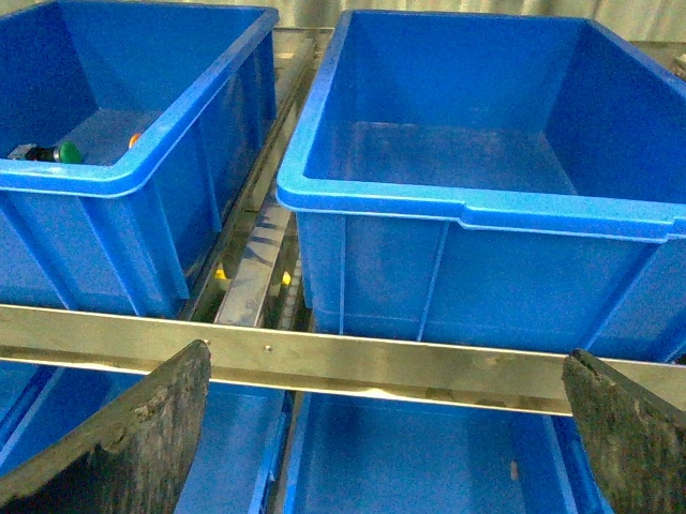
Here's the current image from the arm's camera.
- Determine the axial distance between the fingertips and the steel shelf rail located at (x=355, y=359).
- 0.186 meters.
